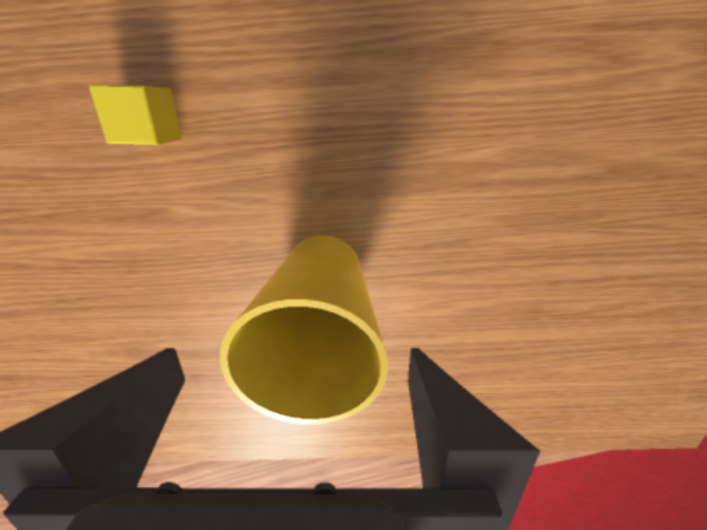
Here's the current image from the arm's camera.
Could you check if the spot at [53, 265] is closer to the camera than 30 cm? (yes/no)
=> yes
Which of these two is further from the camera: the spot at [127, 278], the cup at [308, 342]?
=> Farther: the spot at [127, 278]
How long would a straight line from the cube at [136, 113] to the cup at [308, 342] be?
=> Around 14 cm.
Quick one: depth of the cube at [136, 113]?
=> 14 cm or so.
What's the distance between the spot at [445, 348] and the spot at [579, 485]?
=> approx 230 cm
